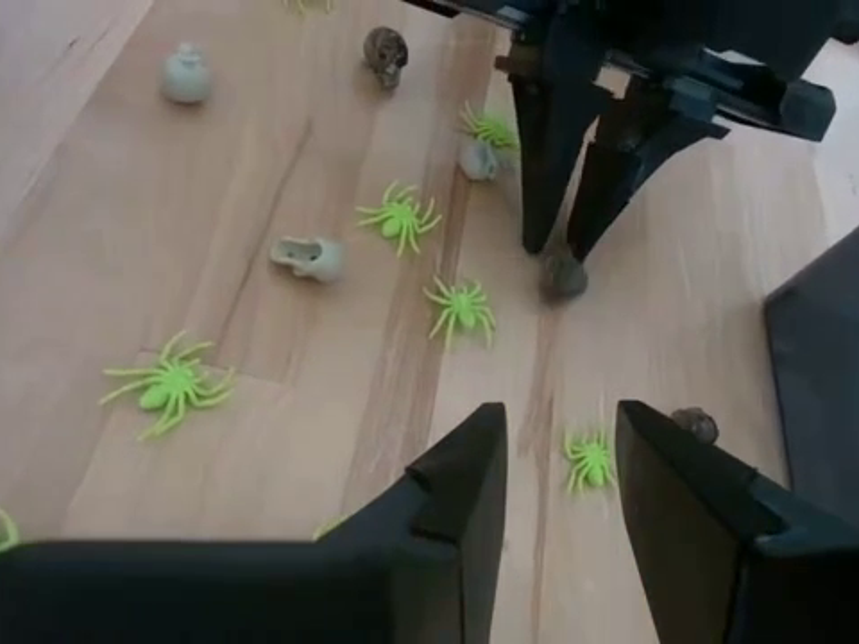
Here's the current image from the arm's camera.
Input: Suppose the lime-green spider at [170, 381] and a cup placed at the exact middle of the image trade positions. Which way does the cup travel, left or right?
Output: Left
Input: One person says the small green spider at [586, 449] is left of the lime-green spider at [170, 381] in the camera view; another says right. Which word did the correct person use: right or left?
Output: Right
